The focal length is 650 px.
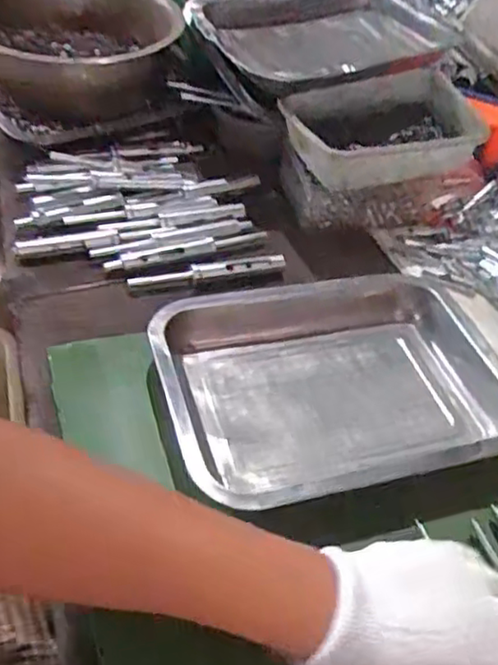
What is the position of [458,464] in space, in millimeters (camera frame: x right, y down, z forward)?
(141, 89, 437)

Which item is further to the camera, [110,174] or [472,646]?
[110,174]

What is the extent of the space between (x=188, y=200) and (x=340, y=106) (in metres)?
0.187

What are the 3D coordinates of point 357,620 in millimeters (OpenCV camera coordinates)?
(51, 137, 305)

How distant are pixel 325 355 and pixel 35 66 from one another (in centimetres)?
40.4

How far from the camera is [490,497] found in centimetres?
44.6

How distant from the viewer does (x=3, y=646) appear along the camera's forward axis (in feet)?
1.546

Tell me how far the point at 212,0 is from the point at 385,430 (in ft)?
1.694

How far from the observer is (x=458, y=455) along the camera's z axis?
1.440 ft

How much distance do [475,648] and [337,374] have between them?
24.9cm

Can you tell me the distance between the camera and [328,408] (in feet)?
1.633

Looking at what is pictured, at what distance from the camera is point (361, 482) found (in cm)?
41.5

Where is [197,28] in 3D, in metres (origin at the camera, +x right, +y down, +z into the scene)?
(-0.054, -0.319, 0.702)

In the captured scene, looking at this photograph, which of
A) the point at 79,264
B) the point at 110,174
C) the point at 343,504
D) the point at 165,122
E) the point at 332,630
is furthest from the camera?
the point at 165,122

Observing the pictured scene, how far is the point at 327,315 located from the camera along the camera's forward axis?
1.791 feet

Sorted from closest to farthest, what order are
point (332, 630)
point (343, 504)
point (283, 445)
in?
point (332, 630)
point (343, 504)
point (283, 445)

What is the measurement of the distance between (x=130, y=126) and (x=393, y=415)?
42.7cm

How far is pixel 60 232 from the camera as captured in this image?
594 mm

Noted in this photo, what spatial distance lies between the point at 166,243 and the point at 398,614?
1.294ft

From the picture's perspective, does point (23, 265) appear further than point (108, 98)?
No

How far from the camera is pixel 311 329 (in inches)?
21.36

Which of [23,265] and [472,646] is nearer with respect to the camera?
[472,646]

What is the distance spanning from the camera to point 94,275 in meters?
0.572
